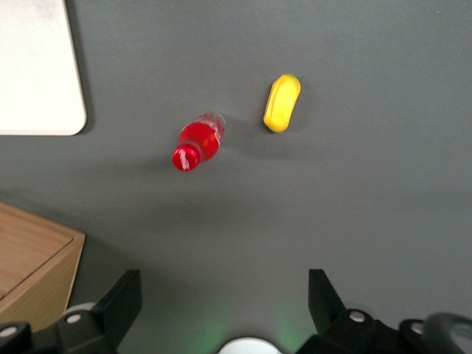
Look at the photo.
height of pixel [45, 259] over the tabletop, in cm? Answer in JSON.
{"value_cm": 8.8}
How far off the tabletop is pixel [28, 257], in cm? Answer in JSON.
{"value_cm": 9.5}
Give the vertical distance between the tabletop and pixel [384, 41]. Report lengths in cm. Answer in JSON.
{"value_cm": 0.0}
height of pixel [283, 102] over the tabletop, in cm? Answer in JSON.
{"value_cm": 4.5}
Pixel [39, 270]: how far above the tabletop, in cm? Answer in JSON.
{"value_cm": 11.1}
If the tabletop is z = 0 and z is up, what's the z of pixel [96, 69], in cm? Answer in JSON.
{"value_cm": 0.0}
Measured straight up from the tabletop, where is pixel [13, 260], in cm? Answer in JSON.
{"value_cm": 11.1}
